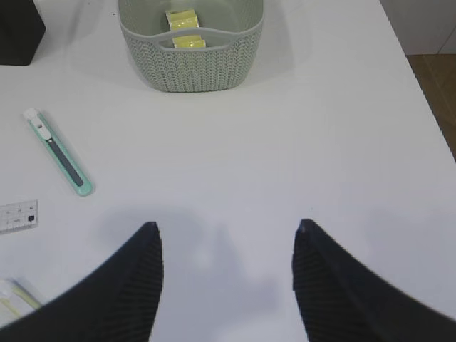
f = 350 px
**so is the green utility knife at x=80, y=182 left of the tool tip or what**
Yes.

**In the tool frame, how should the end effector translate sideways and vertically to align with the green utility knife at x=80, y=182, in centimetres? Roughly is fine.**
It's 14 cm to the left and 9 cm down in the gripper's frame.

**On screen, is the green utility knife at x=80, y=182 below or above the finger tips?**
The green utility knife at x=80, y=182 appears above the finger tips in the photo.

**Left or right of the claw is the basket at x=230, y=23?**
Right, as far as I can tell.

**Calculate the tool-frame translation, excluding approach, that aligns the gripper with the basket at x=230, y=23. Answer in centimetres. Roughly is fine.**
The alignment correction needed for the basket at x=230, y=23 in the end effector's frame is 1 cm to the right and 4 cm up.

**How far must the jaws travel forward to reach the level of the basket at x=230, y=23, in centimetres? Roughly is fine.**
Close to 43 cm.

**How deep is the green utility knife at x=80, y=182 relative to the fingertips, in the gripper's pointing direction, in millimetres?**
I'd say 209 mm.

